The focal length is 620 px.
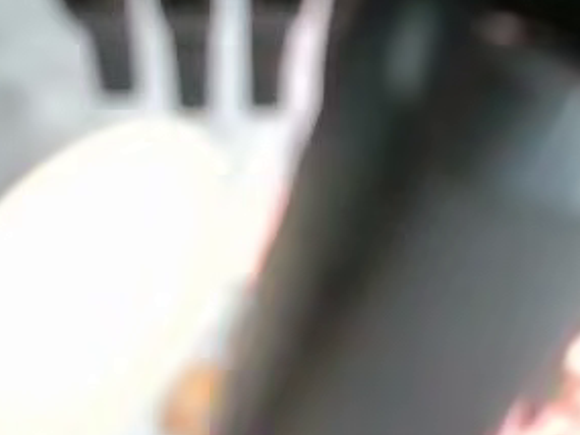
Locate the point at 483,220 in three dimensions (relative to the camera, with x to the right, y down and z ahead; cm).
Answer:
(1.6, 0.0, 5.3)

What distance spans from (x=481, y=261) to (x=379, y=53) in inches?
0.79

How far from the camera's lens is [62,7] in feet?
0.418

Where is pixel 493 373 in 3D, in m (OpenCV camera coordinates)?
(0.020, 0.015, 0.065)

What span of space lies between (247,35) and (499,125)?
111 millimetres

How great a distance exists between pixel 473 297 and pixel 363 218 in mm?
12

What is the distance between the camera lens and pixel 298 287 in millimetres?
64

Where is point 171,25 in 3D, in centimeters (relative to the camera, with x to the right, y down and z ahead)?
(-2.8, -4.5, 14.0)

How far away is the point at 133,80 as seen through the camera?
0.154m

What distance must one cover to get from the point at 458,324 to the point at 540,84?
0.024m

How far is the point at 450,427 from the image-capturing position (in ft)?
0.231

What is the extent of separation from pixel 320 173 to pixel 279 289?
0.015 m

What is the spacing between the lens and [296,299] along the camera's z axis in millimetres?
65

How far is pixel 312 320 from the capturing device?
64 millimetres

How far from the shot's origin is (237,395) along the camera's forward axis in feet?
0.257

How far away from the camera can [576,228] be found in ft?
0.172

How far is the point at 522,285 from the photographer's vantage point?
0.057 m
